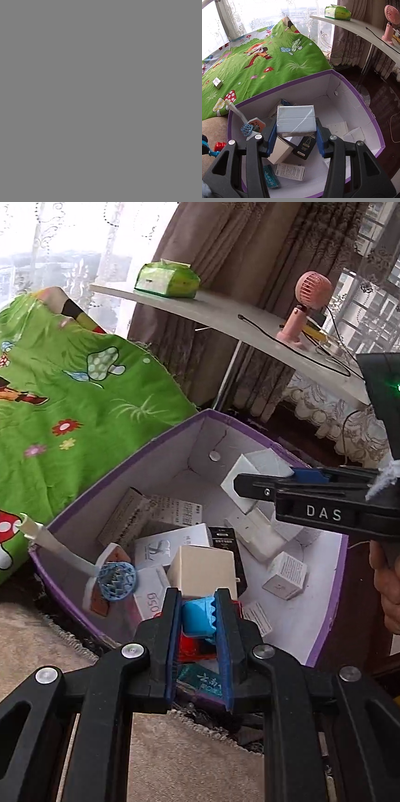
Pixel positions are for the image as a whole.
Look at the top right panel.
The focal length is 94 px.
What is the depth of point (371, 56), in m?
0.47
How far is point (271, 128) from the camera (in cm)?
9.2
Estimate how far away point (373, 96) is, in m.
0.91
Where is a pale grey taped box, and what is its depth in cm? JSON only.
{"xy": [295, 120], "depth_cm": 10.3}
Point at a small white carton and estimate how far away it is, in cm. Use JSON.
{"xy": [217, 82], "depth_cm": 27.1}
